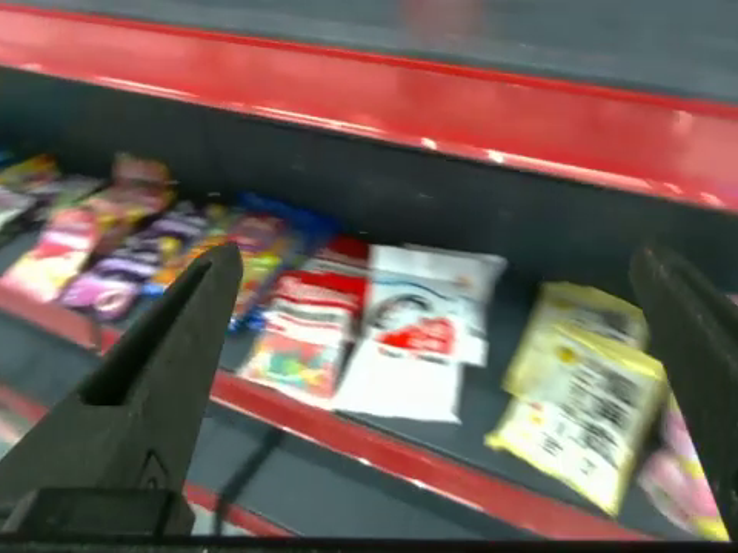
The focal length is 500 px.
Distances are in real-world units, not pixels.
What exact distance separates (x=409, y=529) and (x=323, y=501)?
0.159m

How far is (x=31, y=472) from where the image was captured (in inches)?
2.73

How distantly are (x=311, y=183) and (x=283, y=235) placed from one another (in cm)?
9.0

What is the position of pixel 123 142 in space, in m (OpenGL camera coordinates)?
(-0.425, 0.235, -0.903)

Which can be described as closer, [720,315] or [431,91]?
[720,315]

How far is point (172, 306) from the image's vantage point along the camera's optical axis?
10.1 centimetres

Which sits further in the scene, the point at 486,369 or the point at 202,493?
the point at 202,493

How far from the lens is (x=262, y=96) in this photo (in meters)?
0.265

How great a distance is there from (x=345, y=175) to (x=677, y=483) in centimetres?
53.0

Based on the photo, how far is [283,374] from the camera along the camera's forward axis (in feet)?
1.934

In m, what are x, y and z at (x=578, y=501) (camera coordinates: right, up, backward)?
(0.205, -0.220, -0.480)

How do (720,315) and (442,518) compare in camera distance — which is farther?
(442,518)

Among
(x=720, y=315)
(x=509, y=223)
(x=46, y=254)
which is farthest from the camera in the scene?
(x=46, y=254)

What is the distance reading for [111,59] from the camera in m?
0.300

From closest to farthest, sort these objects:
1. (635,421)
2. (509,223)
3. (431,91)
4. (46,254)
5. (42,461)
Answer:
(42,461), (431,91), (635,421), (509,223), (46,254)

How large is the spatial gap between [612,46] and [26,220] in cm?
92.8

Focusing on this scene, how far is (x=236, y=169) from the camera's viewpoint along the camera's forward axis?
815 mm

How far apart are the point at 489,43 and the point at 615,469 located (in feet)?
1.408

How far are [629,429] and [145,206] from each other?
78.6cm

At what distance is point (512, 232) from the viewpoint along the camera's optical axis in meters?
0.650

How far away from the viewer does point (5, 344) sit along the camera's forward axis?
1.252m

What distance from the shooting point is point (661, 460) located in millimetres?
451

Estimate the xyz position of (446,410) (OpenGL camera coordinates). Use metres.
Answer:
(0.086, -0.148, -0.550)
